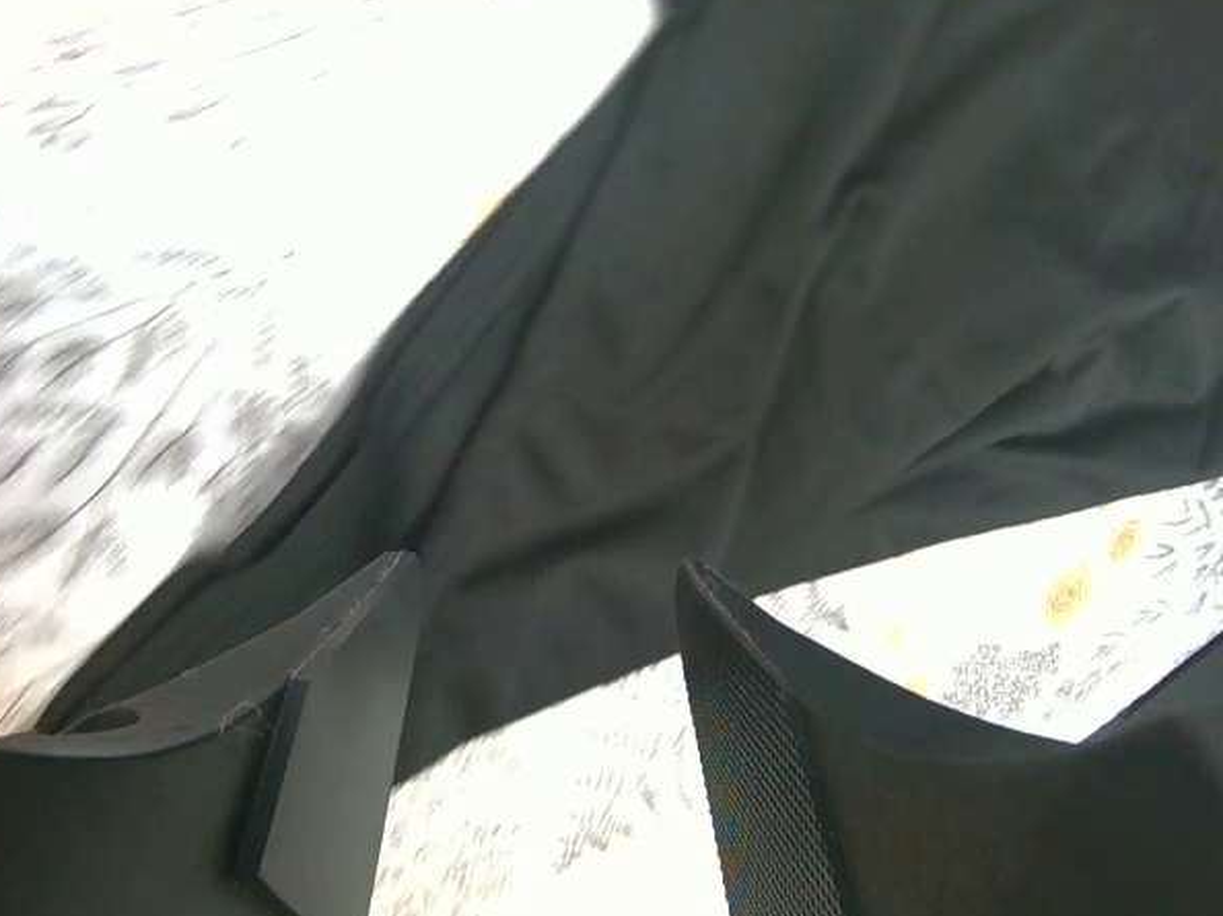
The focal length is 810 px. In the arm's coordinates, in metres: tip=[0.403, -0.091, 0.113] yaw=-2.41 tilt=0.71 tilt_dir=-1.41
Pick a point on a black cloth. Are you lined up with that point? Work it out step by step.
Black cloth: at (855, 293)
Going straight down, the gripper lands at: (404, 451)
Offset right in the picture: about 0.161 m
Offset up in the picture: about 0.041 m
Picture right, in the arm's axes = (cos(yaw), sin(yaw)) = (cos(-2.41), sin(-2.41)) = (-0.744, -0.668)
Picture up, in the arm's axes = (-sin(yaw), cos(yaw)) = (0.668, -0.744)
Move = offset right * picture right + offset up * picture up = 0.161 * (-0.744, -0.668) + 0.041 * (0.668, -0.744) = (-0.092, -0.138) m
Target = tip + move = (0.403, -0.091) + (-0.092, -0.138) = (0.311, -0.229) m
Distance to move = sqrt((-0.092)^2 + (-0.138)^2) = 0.166 m
Lined up (within 0.02 m)? 0.166 >= 0.02, so no
